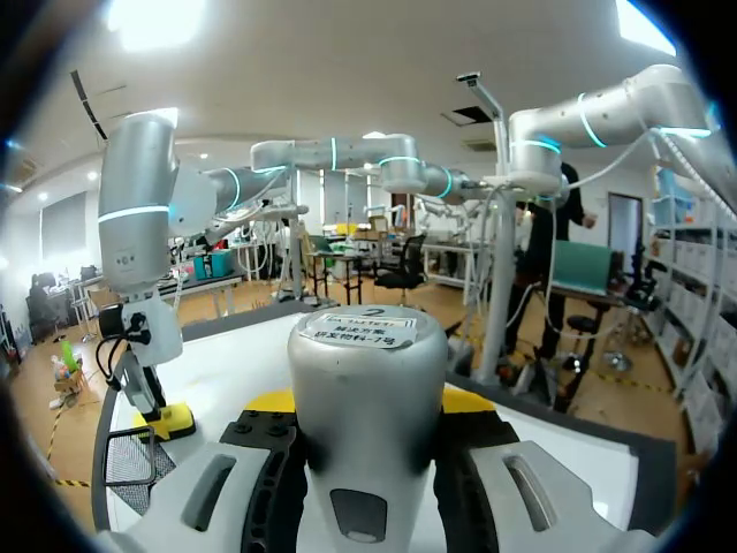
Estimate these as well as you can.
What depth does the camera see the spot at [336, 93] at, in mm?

2199mm

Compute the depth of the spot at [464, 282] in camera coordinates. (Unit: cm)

338.1cm

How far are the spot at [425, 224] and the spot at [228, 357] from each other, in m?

3.484m

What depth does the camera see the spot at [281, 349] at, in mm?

522mm

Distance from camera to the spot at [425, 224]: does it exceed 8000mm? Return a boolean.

False

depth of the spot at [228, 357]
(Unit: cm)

46.6cm

